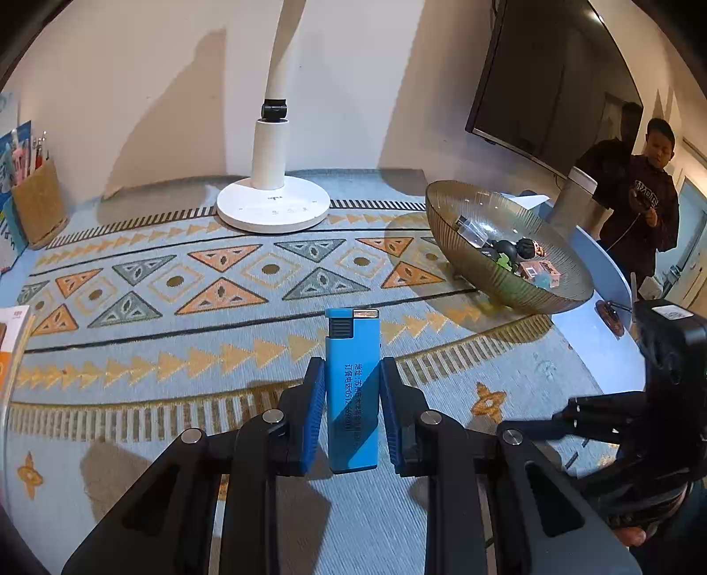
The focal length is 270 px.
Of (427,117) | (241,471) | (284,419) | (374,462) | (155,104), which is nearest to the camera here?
(241,471)

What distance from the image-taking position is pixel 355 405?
0.374ft

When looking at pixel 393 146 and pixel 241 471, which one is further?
pixel 393 146

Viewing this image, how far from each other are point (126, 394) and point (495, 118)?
0.592 m

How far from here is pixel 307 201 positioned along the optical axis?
0.345 metres

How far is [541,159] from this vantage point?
0.432 m

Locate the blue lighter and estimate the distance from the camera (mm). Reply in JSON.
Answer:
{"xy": [352, 389], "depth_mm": 114}

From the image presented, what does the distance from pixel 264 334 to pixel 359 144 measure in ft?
1.238

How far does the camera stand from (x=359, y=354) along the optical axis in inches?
4.59

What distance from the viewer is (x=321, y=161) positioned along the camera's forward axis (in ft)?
1.407

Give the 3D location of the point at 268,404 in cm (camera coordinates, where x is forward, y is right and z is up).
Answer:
(16.7, -5.5, -7.4)

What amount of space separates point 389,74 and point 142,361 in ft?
1.668

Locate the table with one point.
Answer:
(133,442)

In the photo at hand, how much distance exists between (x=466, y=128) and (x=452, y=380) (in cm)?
39.5

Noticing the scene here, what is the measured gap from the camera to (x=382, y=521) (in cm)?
12.3

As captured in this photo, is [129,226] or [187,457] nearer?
[187,457]

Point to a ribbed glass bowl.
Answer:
(477, 270)

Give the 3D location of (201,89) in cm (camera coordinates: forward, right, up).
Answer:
(26.5, -21.7, 30.0)

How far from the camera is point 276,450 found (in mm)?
68

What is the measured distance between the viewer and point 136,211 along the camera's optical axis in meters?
0.295
